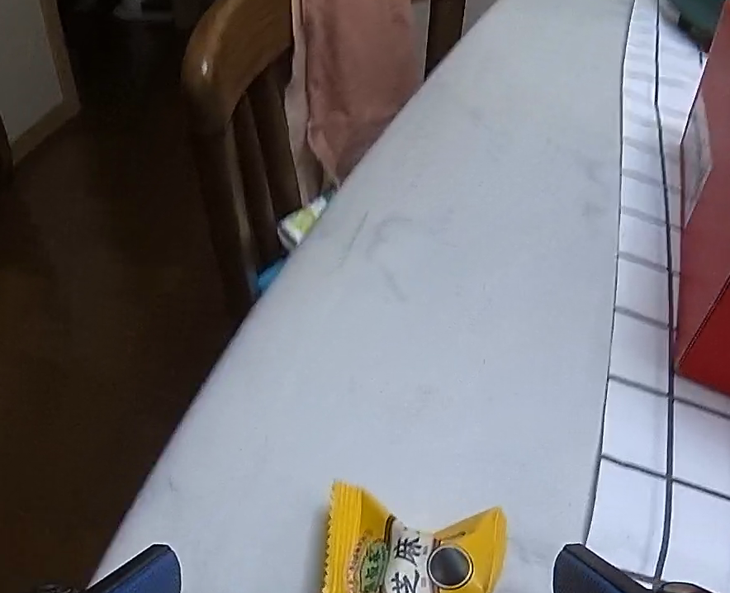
What is the distance between the camera and the point at [504, 253]?
In this image, the depth of the point at [504, 253] is roughly 26.6 centimetres.
What is the distance between the camera and the point at [540, 223]?
In this image, the depth of the point at [540, 223] is roughly 28.4 centimetres.
What is the distance between the camera and the point at [395, 432]?
In this image, the depth of the point at [395, 432] is roughly 20.1 centimetres.
What is the distance between the camera and the point at [568, 220]?
In this image, the depth of the point at [568, 220] is roughly 28.7 centimetres.
What is the distance between the camera and the point at [581, 120]?
In this image, the depth of the point at [581, 120] is roughly 36.5 centimetres.
What is the distance between the camera and the point at [547, 538]?
In this image, the depth of the point at [547, 538] is roughly 17.4 centimetres.
How far from the camera would you say the point at [189, 543] is?
In this image, the depth of the point at [189, 543] is roughly 17.0 centimetres.
